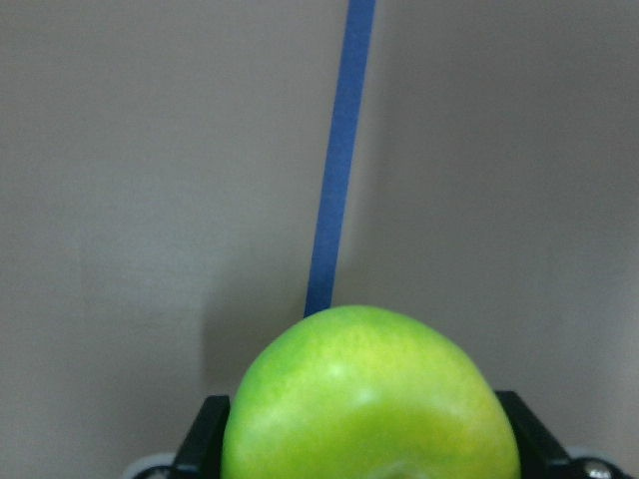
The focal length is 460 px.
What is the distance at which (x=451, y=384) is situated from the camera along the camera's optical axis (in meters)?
0.125

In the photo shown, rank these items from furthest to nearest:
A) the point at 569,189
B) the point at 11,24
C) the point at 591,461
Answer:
1. the point at 569,189
2. the point at 11,24
3. the point at 591,461

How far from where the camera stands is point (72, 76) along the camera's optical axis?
0.542ft

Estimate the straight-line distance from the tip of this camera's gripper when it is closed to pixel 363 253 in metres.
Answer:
0.058

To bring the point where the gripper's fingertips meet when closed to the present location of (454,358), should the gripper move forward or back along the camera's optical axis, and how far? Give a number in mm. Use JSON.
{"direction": "back", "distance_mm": 25}

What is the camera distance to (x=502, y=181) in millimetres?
187

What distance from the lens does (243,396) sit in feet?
0.432

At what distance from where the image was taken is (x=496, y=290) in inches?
7.54

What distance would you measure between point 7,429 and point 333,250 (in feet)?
0.465

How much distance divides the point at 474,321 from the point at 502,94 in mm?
92

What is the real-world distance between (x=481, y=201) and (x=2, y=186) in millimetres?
181

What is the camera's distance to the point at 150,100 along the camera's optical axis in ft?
0.554

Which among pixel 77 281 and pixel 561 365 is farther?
pixel 561 365

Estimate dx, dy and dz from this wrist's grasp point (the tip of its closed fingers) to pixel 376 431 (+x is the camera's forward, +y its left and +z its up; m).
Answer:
(-0.042, -0.002, 0.009)

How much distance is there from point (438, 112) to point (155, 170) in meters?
0.111

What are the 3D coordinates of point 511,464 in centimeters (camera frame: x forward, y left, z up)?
(12.1, -5.0, -5.9)

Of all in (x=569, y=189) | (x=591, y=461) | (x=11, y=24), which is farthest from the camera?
(x=569, y=189)

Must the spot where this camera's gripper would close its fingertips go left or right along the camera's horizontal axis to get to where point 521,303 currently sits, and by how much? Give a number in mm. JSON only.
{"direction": "right", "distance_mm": 71}

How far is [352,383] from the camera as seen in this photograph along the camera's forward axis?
0.392 feet

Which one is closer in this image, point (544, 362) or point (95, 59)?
point (95, 59)

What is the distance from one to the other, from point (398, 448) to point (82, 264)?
12.9 centimetres

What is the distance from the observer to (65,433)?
178 millimetres

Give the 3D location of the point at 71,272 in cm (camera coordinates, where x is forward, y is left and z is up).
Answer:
(17.2, 9.3, -1.2)

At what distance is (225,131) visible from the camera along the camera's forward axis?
0.173m

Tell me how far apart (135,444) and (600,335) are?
7.79 inches

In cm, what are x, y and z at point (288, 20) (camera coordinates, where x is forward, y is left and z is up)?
(17.2, 1.3, 8.2)

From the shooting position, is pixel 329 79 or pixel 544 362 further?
pixel 544 362
